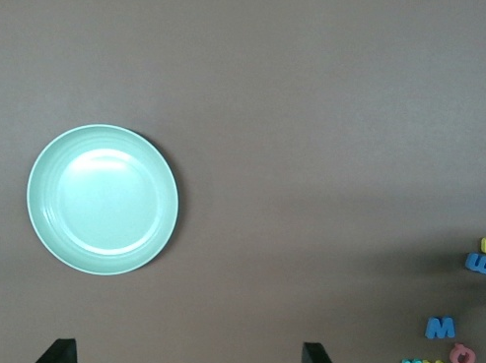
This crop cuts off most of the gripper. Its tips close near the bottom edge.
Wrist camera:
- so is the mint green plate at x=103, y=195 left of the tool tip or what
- Yes.
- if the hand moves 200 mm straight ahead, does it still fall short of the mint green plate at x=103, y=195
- Yes.
